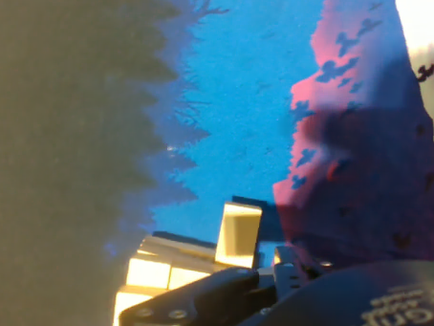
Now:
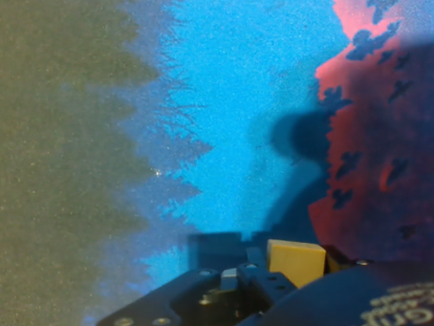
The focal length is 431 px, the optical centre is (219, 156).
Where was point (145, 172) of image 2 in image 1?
[159, 147]
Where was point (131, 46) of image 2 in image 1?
[159, 54]
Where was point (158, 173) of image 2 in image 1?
[168, 148]
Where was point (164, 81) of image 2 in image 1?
[181, 82]
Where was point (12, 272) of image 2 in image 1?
[58, 206]
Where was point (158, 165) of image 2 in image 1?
[169, 143]
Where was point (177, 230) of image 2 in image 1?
[177, 191]
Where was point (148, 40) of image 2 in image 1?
[172, 51]
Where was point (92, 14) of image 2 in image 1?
[134, 28]
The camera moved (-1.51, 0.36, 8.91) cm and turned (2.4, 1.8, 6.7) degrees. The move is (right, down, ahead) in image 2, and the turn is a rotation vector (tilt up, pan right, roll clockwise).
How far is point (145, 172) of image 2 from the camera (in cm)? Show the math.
In image 1: (159, 147)
Lens distortion: small
With the camera's turn undone = (159, 147) rotated by (-2.4, -1.8, -6.7) degrees = (146, 173)
Disparity in x = 146 - 145 = 1 px, too small to triangulate
Depth by eye ~ 23.7 cm
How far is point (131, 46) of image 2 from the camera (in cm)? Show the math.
In image 1: (159, 54)
Lens distortion: small
With the camera's turn undone = (159, 54) rotated by (-2.4, -1.8, -6.7) degrees = (135, 81)
Disparity in y = 81 - 46 = 35 px
Pixels from centre = 81 - 156 = -75 px
Depth = (focal length * move down - pixels from centre * move ahead) / disparity = (431 * 0.36 - (-75) * 8.91) / 35 = (155.16 - (-668.25)) / 35 = 823.41 / 35 = 23.5 cm
